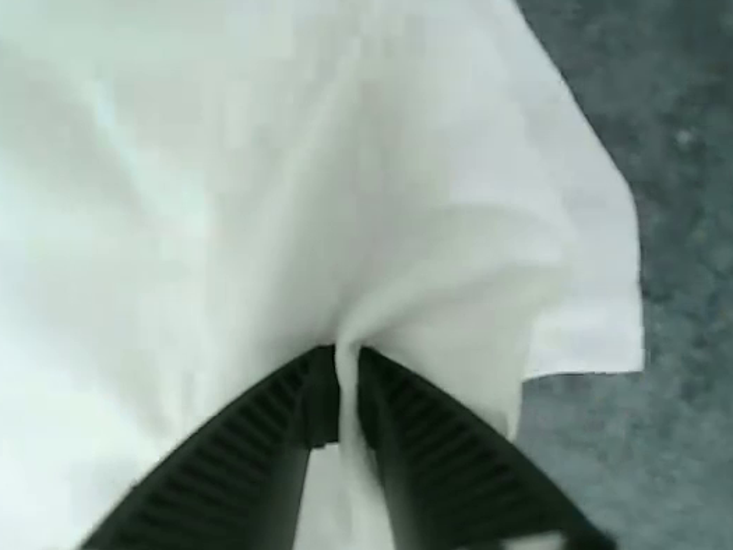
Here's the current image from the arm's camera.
Prompt: The white shirt at pixel (217, 176) — depth? Tell me briefly.
Response: 12.2 centimetres, roughly.

Prompt: Which of point (582, 130) and point (631, 426) is the camera farther from? Tell me briefly.
Response: Point (631, 426), I'd say.

Prompt: More than 7.2 centimetres between the camera and point (344, 228)? (Y/N)
Response: Y

